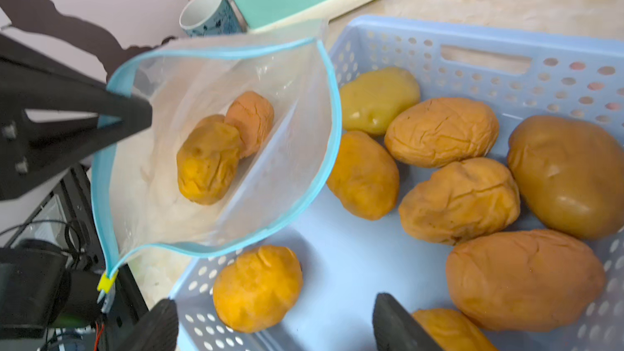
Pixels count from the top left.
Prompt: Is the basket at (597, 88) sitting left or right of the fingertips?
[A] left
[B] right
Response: [B] right

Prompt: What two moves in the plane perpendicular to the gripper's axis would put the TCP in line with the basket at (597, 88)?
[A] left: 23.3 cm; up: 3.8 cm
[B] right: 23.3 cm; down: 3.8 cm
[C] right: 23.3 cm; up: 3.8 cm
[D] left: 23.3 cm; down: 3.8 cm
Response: [C] right: 23.3 cm; up: 3.8 cm

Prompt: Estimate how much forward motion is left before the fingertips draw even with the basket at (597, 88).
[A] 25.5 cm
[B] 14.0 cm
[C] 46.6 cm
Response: [B] 14.0 cm

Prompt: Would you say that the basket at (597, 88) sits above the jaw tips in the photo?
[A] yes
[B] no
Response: [A] yes

